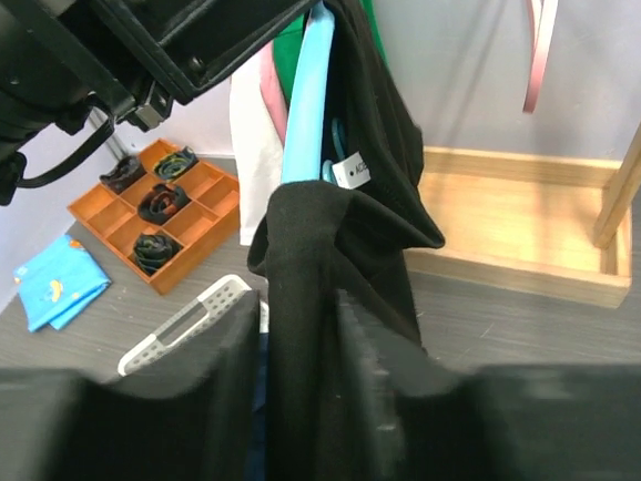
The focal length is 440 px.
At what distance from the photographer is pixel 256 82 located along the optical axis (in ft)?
1.09

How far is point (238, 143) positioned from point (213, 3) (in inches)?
8.30

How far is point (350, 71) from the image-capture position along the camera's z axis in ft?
0.66

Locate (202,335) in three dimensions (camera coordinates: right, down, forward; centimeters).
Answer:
(-2.8, 2.3, 10.2)

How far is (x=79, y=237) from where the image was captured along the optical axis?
35.50 inches

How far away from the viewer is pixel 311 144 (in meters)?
0.13

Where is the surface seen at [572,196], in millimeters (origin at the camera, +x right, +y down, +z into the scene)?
(409, -71, 718)

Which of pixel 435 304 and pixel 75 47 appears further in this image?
pixel 435 304

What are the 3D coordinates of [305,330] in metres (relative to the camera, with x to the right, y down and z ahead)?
(-0.004, 0.023, 0.112)

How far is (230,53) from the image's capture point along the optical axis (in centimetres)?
17.4

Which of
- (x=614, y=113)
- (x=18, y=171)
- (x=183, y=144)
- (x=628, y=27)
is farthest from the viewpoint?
(x=183, y=144)

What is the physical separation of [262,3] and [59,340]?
76.8cm

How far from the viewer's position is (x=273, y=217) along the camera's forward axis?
0.402 ft

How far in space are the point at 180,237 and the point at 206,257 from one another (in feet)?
0.23

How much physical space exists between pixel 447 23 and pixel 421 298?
16.02 inches

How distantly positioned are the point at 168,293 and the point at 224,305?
0.68 metres

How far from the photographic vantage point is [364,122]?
0.21 m

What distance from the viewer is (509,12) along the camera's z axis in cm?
61.1

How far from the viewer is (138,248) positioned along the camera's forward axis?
743 millimetres

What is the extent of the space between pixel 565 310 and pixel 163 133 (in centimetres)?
88.2

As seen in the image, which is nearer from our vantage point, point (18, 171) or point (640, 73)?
point (18, 171)

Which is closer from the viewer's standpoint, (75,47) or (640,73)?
(75,47)

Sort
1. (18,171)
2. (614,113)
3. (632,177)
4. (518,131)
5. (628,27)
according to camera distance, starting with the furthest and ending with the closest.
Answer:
(518,131), (614,113), (628,27), (632,177), (18,171)
